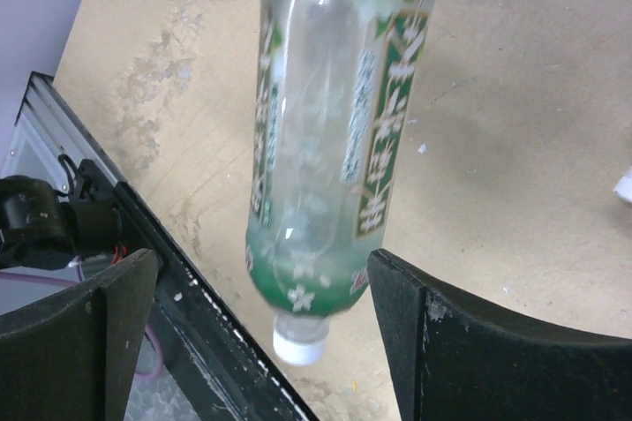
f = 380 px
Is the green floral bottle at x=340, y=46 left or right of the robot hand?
Right

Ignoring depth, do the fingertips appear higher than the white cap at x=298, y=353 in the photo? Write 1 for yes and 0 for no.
1

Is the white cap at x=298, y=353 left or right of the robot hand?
Right

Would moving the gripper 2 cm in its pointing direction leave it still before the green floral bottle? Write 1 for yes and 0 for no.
1

